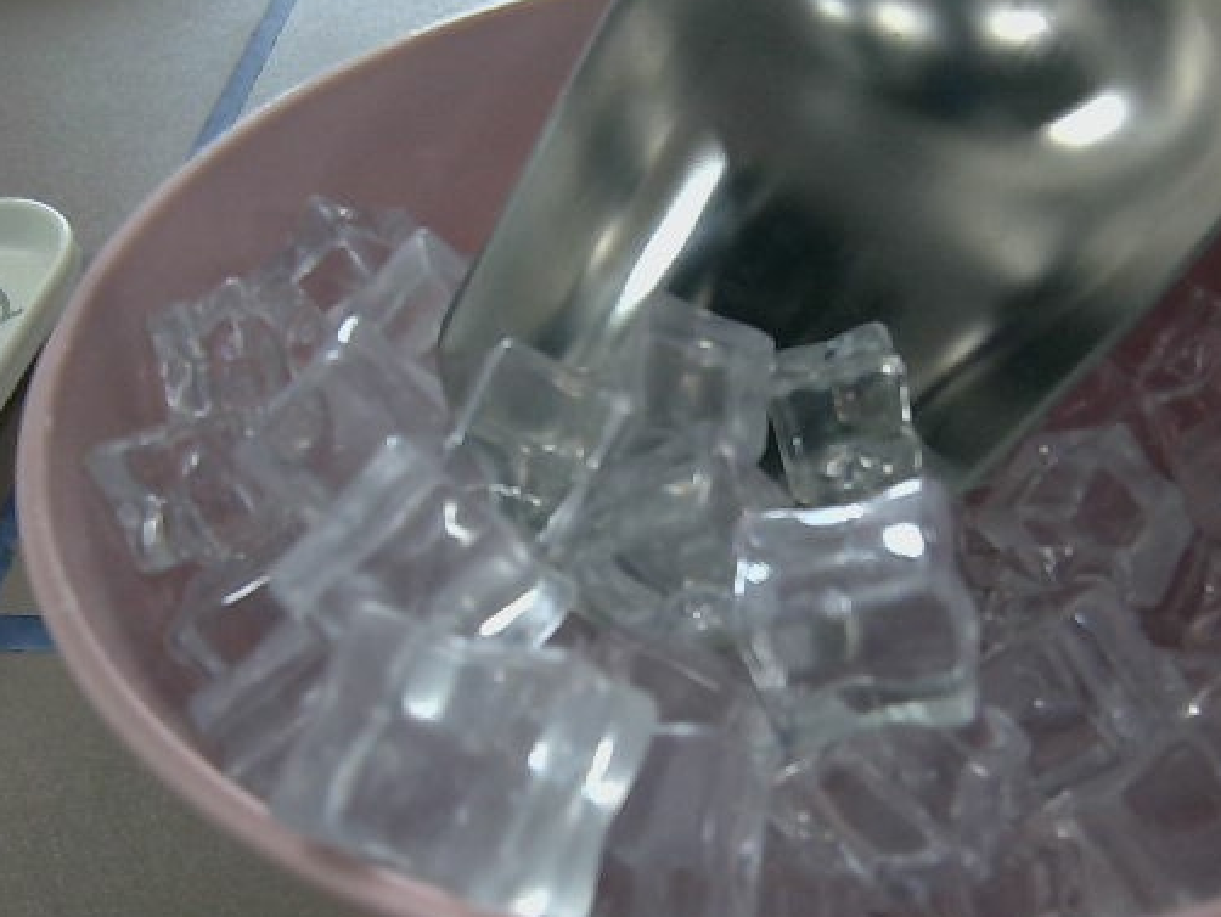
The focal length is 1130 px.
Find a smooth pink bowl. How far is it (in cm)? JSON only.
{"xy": [424, 125], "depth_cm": 20.7}
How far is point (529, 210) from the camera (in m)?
0.18
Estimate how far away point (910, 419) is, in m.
0.17
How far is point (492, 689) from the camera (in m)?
0.10
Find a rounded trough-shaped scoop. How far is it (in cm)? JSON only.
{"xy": [981, 166], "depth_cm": 16.6}
